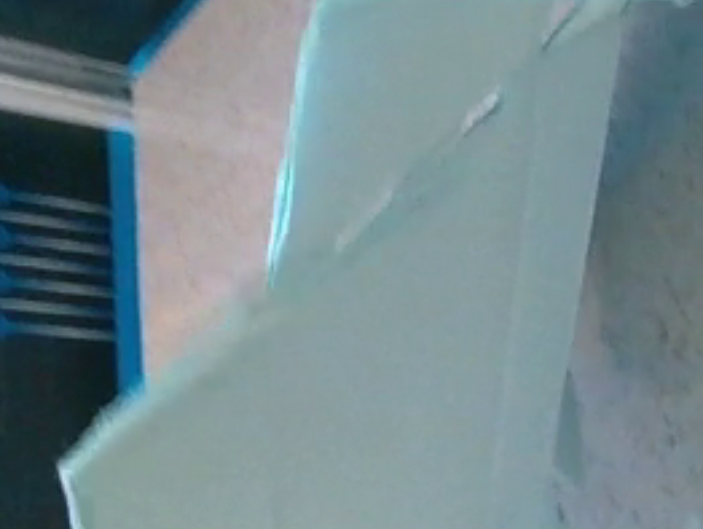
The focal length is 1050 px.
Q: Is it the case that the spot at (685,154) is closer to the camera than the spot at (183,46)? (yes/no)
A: Yes
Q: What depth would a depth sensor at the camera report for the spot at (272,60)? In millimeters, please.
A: About 667 mm
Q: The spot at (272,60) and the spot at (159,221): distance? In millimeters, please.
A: About 175 mm
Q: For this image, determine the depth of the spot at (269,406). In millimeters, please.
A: About 144 mm
